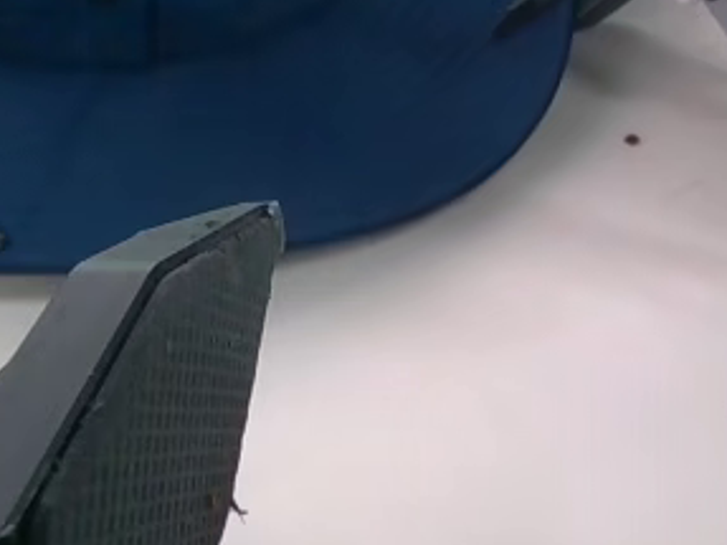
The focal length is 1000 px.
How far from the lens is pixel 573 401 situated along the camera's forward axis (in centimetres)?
28.2

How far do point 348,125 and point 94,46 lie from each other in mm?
88

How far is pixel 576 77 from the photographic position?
1.154 feet

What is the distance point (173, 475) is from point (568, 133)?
27.8 cm

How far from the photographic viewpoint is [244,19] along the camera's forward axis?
352 mm

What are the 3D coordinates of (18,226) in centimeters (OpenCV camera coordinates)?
(-10.1, -1.5, 31.5)

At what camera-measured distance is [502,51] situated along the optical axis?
1.162 feet

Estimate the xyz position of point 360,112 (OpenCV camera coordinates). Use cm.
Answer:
(-0.1, -5.5, 34.1)

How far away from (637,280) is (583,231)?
0.078 ft

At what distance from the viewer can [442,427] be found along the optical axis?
0.279 metres

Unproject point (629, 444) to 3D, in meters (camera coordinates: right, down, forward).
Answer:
(0.073, 0.048, 0.273)

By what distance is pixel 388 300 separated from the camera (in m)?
0.303

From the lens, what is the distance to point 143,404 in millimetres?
75

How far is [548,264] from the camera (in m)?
0.309

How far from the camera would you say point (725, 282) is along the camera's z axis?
0.303 meters
